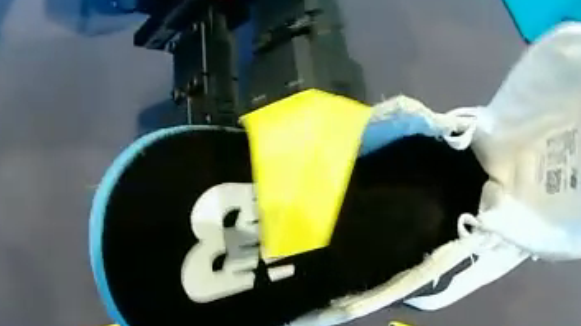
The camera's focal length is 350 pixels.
Question: distance from camera to the insole? Roughly is fine.
Answer: 3 in.

Question: For this image, determine the depth of the white logo @ column 218, row 267. Roughly is fine.
Answer: 3 in.

Question: Okay, and how long is the white logo @ column 218, row 267? Roughly is fine.
Answer: 1 in.

